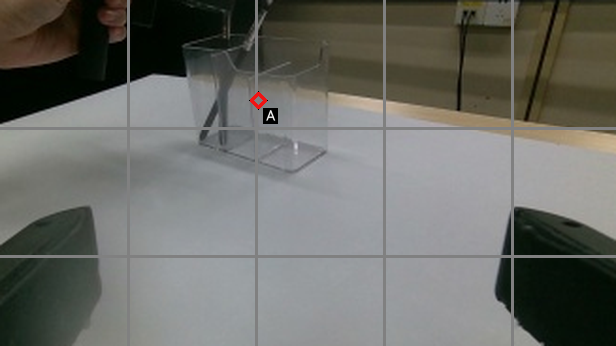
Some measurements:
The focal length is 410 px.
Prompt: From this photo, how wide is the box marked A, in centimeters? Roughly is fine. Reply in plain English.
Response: Looks like 13 centimeters.

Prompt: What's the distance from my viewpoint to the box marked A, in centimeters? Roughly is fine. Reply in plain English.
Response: The box marked A sits about 34 centimeters away.

